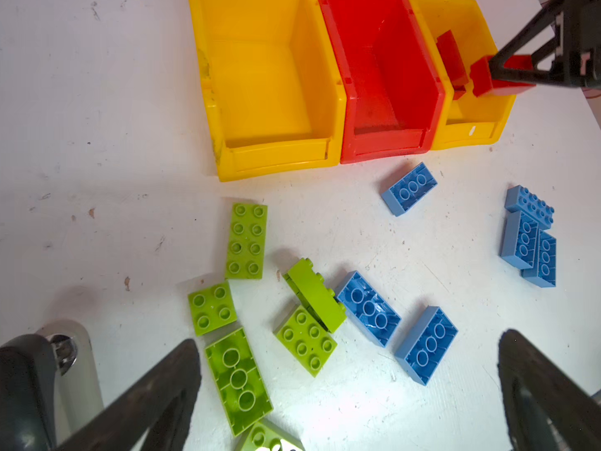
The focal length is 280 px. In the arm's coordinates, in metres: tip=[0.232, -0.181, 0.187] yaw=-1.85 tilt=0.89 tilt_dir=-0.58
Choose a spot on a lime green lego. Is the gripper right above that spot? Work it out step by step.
Lime green lego: pixel (231, 362)
Going straight down, the gripper lands at: (264, 330)
Error right in the picture ≈ -0.026 m
Error up in the picture ≈ -0.020 m
Picture right, in the arm's axes = (cos(yaw), sin(yaw)) = (cos(-1.85), sin(-1.85)) = (-0.276, -0.961)
Picture up, in the arm's axes = (-sin(yaw), cos(yaw)) = (0.961, -0.276)
Move = error right × picture right + error up × picture up = -0.026 × (-0.276, -0.961) + (-0.020) × (0.961, -0.276) = (-0.012, 0.031) m
Target = tip + move = (0.232, -0.181) + (-0.012, 0.031) = (0.220, -0.150) m
Length of the move = √((-0.012)² + 0.031²) = 0.033 m
Lined up (within 0.02 m)? 0.033 ≥ 0.02, so no
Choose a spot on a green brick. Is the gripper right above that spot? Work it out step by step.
Green brick: pixel (311, 344)
Going straight down, the gripper lands at: (264, 330)
Error right in the picture ≈ 0.038 m
Error up in the picture ≈ -0.011 m
Picture right, in the arm's axes = (cos(yaw), sin(yaw)) = (cos(-1.85), sin(-1.85)) = (-0.276, -0.961)
Picture up, in the arm's axes = (-sin(yaw), cos(yaw)) = (0.961, -0.276)
Move = error right × picture right + error up × picture up = 0.038 × (-0.276, -0.961) + (-0.011) × (0.961, -0.276) = (-0.021, -0.033) m
Target = tip + move = (0.232, -0.181) + (-0.021, -0.033) = (0.211, -0.214) m
Length of the move = √((-0.021)² + (-0.033)²) = 0.039 m
Lined up (within 0.02 m)? 0.039 ≥ 0.02, so no
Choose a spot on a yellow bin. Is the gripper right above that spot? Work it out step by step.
Yellow bin: pixel (270, 75)
Going straight down, the gripper lands at: (264, 330)
Error right in the picture ≈ -0.015 m, ignoring height (the point only appears right of the landing spot because of the viewpoint)
Error up in the picture ≈ 0.257 m
Picture right, in the arm's axes = (cos(yaw), sin(yaw)) = (cos(-1.85), sin(-1.85)) = (-0.276, -0.961)
Picture up, in the arm's axes = (-sin(yaw), cos(yaw)) = (0.961, -0.276)
Move = error right × picture right + error up × picture up = -0.015 × (-0.276, -0.961) + 0.257 × (0.961, -0.276) = (0.251, -0.057) m
Target = tip + move = (0.232, -0.181) + (0.251, -0.057) = (0.483, -0.238) m
Length of the move = √(0.251² + (-0.057)²) = 0.257 m
Lined up (within 0.02 m)? 0.257 ≥ 0.02, so no
